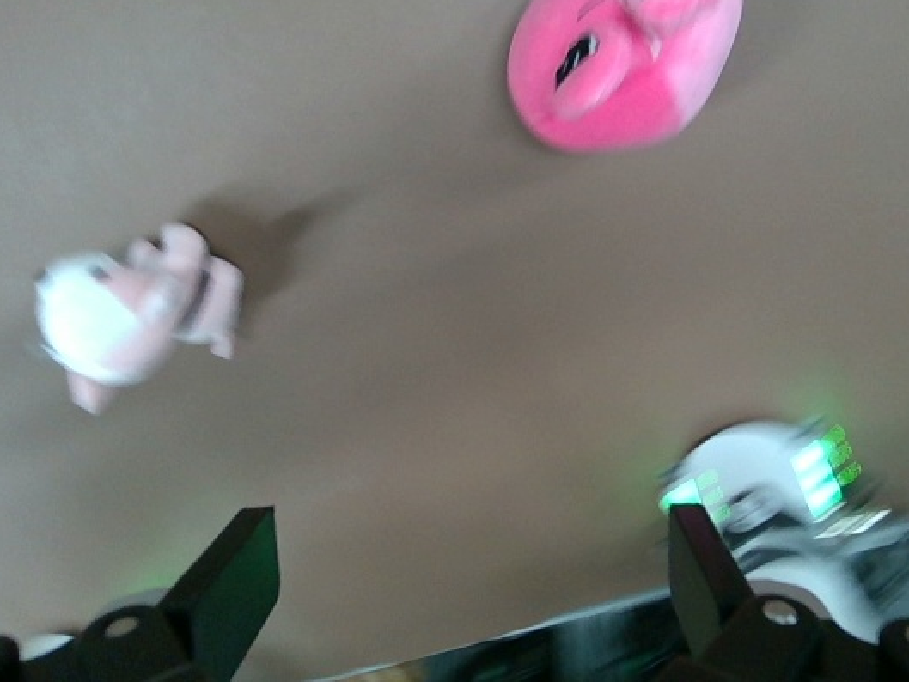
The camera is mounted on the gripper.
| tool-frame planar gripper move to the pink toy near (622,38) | Right: 79 mm, then up: 176 mm. |
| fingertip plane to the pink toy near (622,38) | 272 mm. |
